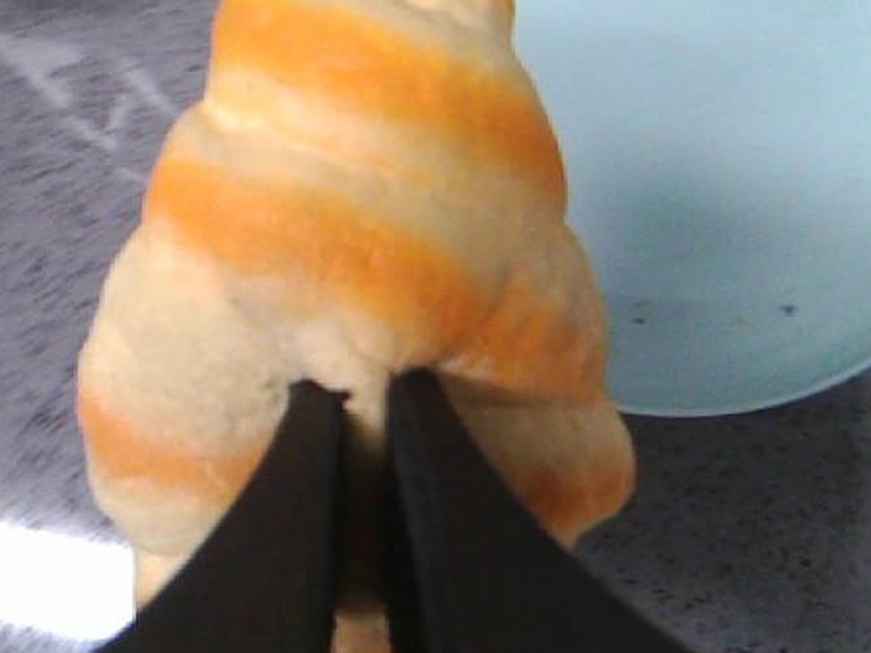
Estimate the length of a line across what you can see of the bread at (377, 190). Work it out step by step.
Real span ≈ 5.9 cm
Endpoints: (133, 236), (559, 156)
Apparent span = √((559 − 133)² + (236 − 156)²) = 433 px
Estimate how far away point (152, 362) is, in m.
0.113
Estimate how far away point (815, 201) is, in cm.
28.4
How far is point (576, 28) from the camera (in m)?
0.303
